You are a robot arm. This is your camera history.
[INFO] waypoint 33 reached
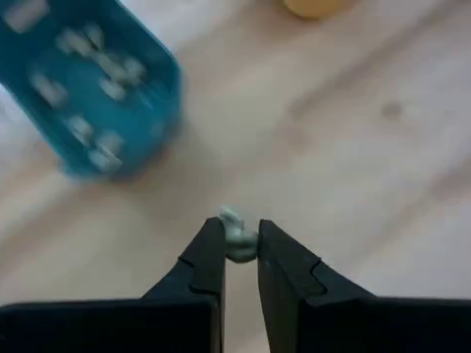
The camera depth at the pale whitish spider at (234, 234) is 106 mm.
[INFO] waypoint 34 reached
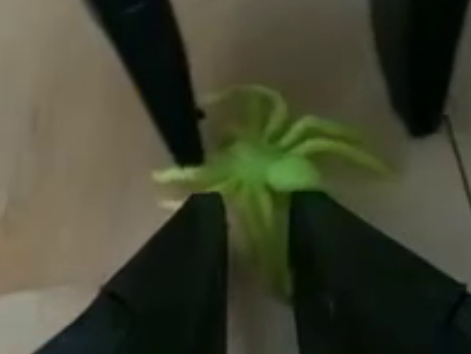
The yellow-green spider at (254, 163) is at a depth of 118 mm.
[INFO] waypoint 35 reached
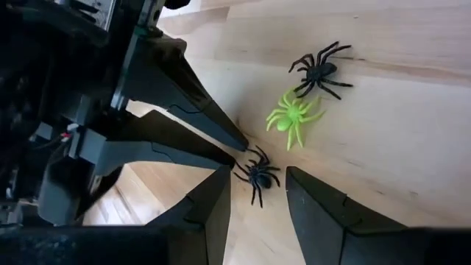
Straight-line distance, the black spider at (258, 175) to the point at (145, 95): 74 mm.
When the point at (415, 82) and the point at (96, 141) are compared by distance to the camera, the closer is the point at (415, 82).
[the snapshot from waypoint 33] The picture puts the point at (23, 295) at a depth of 231 mm.
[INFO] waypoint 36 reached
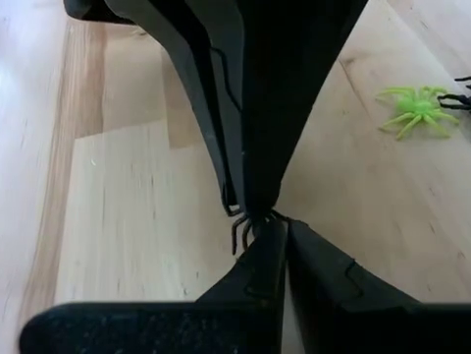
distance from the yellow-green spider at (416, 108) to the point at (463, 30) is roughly 64 mm
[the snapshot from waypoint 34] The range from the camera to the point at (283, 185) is 114 mm.
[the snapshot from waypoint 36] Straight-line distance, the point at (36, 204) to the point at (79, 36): 111 mm.
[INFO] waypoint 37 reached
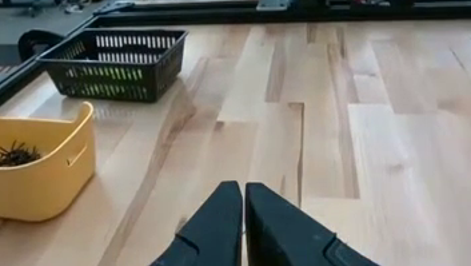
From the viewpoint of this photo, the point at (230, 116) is 450 mm away.
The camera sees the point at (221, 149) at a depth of 399 mm.
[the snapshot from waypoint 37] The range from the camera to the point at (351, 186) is 345 mm.
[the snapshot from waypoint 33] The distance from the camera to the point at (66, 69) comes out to 261 mm.
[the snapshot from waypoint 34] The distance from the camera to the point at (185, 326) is 69 mm.
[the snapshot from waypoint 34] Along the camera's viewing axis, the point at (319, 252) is 91 mm out.
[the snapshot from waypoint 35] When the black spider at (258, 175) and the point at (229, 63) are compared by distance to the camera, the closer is the black spider at (258, 175).
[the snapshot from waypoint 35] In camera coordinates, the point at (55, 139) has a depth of 129 mm.
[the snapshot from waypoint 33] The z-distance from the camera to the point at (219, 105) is 259 mm.
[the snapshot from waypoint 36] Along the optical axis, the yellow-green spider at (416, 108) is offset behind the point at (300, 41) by 53 mm.
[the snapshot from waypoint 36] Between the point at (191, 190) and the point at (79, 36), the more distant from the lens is the point at (79, 36).
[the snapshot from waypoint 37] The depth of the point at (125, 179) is 367 mm.
